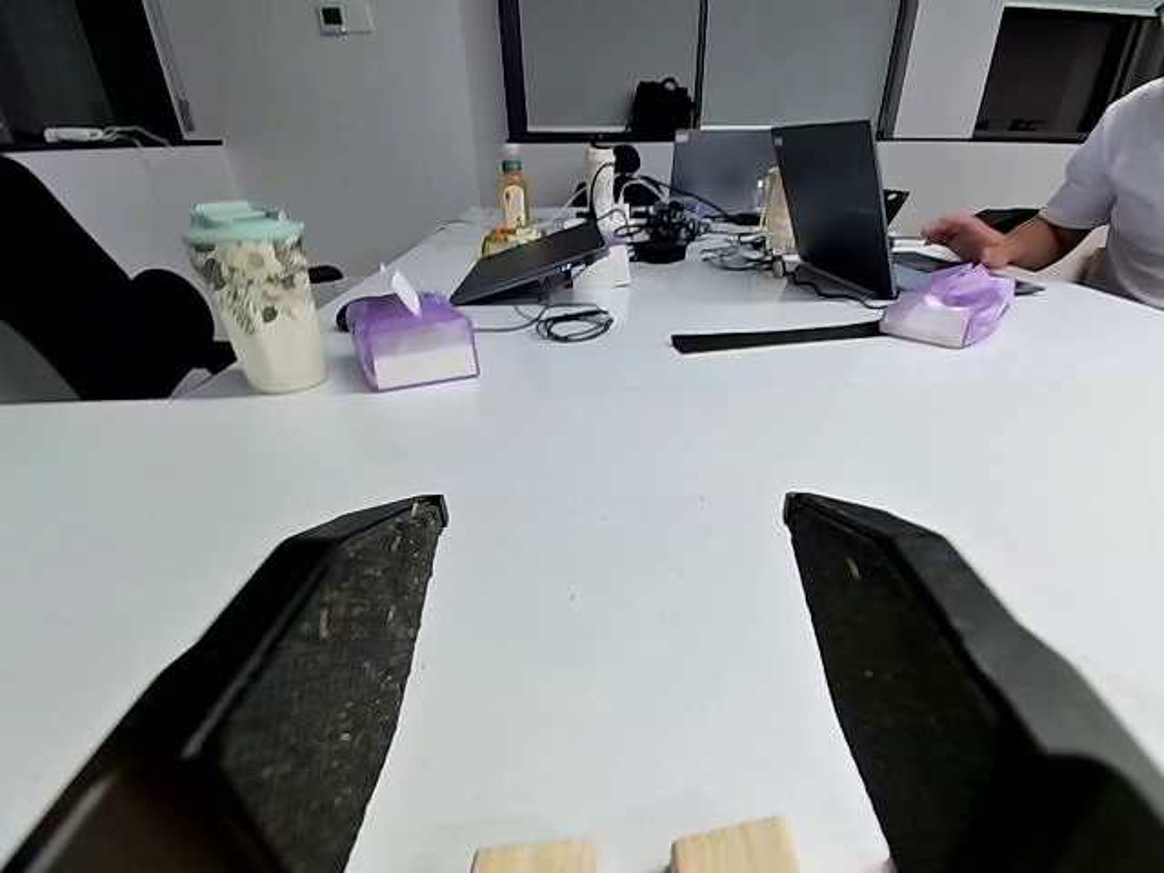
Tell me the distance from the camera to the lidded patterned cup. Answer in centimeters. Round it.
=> 45 centimeters
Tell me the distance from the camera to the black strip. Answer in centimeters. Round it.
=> 64 centimeters
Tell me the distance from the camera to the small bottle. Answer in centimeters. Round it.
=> 115 centimeters
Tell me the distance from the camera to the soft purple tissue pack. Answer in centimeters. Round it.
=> 62 centimeters
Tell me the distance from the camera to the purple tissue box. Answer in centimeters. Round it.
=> 50 centimeters
